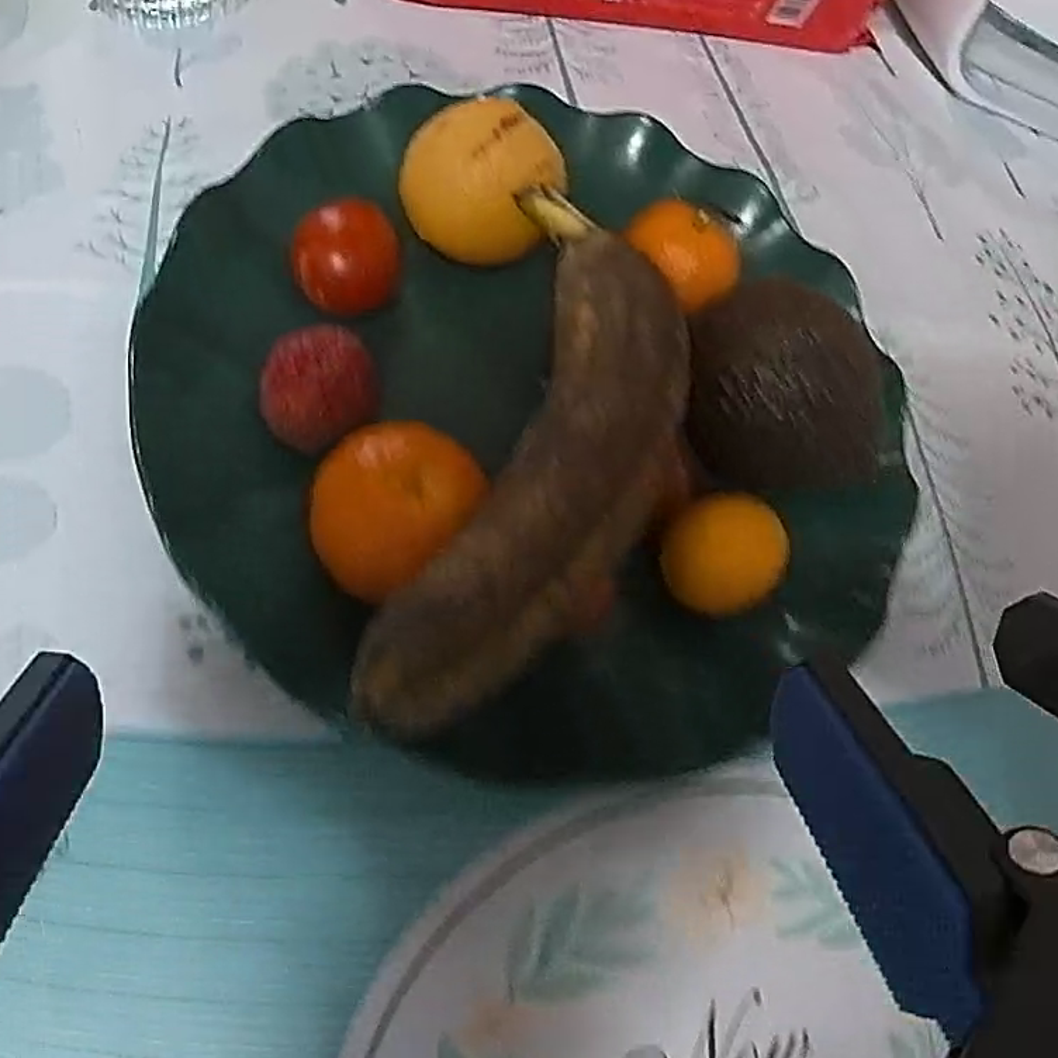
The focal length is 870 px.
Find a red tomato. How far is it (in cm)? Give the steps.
Position in the image: (342, 245)
Endpoints: (327, 204), (364, 313)
Size in the image = √((364 − 327)² + (313 − 204)²) = 115 px
Real size ≈ 3.5 cm
Distance = focal length × real size / size in the image = 870 × 3.5 / 115 = 26.5 cm
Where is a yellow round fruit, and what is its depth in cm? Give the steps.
Position in the image: (467, 169)
Endpoints: (444, 255), (515, 104)
Size in the image = √((515 − 444)² + (255 − 104)²) = 167 px
Real size ≈ 5.2 cm
Distance = focal length × real size / size in the image = 870 × 5.2 / 167 = 27.1 cm
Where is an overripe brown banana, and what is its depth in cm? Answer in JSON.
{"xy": [569, 505], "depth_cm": 18.4}
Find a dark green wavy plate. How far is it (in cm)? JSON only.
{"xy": [670, 690], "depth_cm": 21.5}
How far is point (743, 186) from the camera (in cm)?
29.7
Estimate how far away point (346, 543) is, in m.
0.20
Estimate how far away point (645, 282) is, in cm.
21.7
